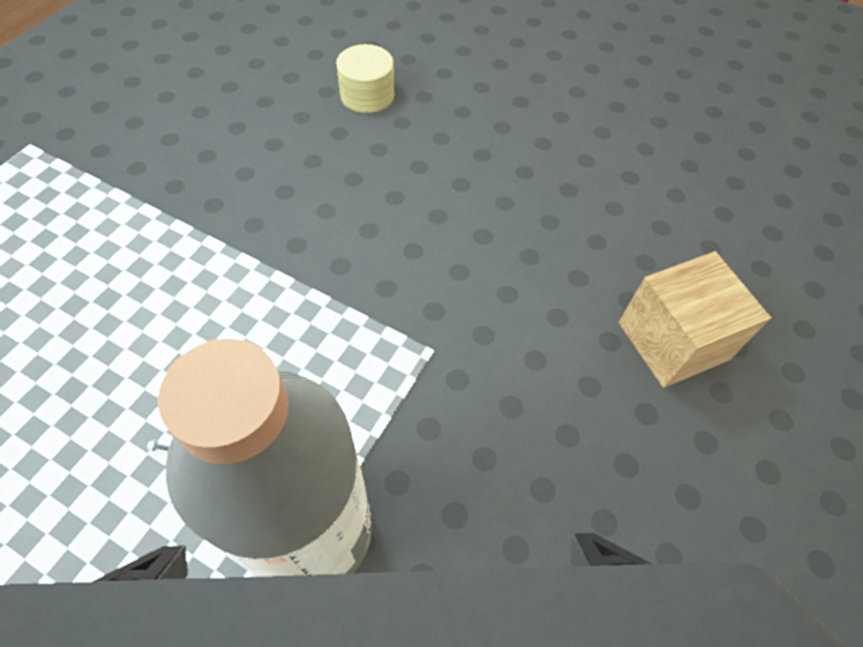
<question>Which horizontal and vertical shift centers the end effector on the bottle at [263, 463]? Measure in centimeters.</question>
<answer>Left by 3 cm; up by 0 cm</answer>
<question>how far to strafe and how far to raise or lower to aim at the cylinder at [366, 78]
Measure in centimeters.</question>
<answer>Left by 3 cm; up by 17 cm</answer>
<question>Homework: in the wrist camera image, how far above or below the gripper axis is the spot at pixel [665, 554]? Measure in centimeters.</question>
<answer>Down by 9 cm</answer>
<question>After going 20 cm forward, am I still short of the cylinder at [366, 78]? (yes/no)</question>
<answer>Yes</answer>
